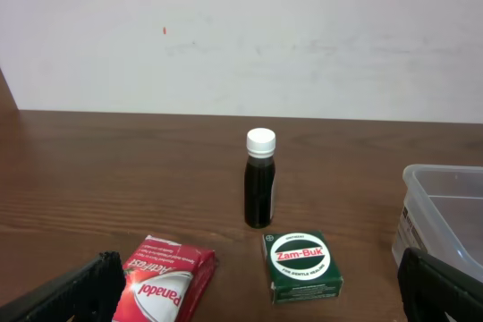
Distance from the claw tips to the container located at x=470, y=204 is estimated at 28.6 cm.
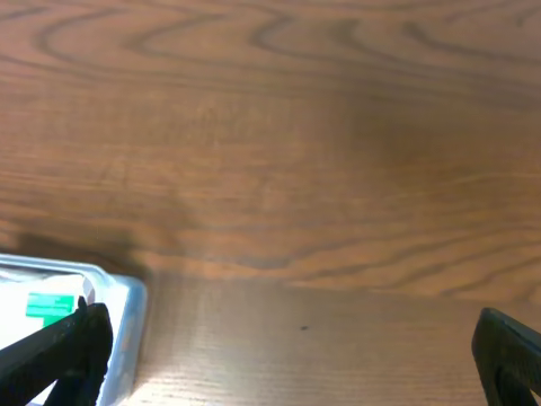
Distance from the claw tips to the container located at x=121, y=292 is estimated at 27.0 cm.
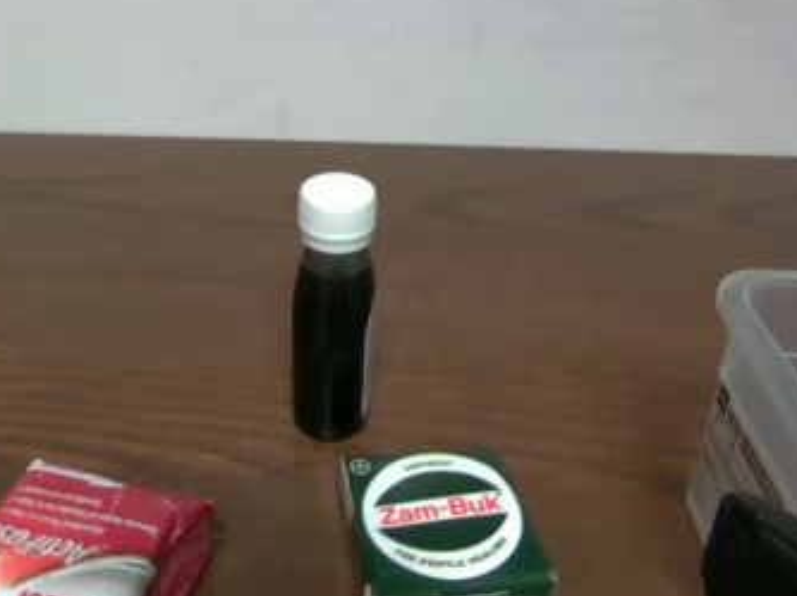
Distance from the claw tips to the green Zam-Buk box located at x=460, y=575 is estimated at 18.3 cm.
